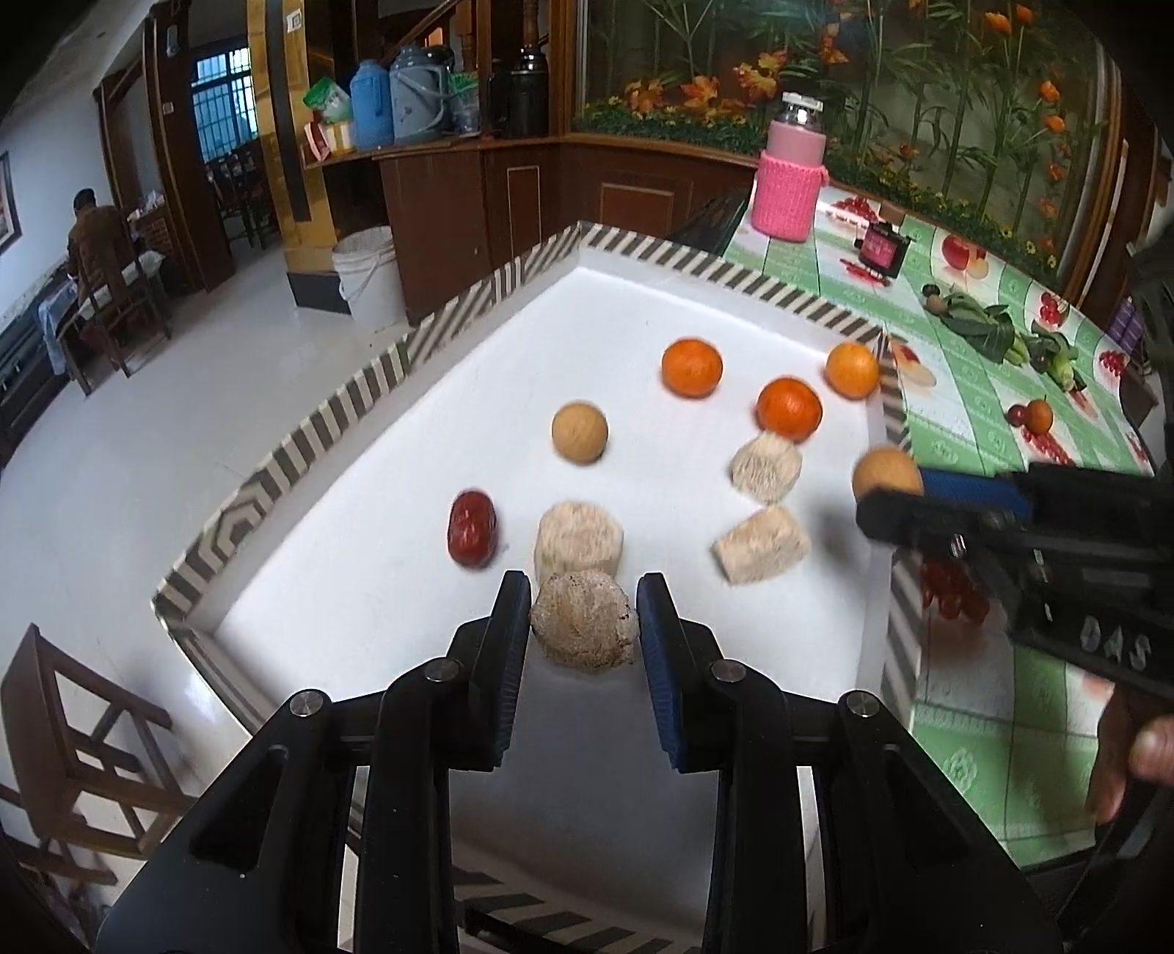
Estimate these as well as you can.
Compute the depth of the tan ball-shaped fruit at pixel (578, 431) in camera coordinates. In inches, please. Approx. 6.9 in
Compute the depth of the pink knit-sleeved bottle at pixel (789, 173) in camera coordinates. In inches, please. Approx. 14.8 in
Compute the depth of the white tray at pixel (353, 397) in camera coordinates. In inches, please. Approx. 6.4 in
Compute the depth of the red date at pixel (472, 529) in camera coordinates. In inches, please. Approx. 5.7 in
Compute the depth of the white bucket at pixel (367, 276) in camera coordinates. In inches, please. Approx. 58.2 in
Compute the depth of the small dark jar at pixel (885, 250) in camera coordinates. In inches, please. Approx. 15.6 in
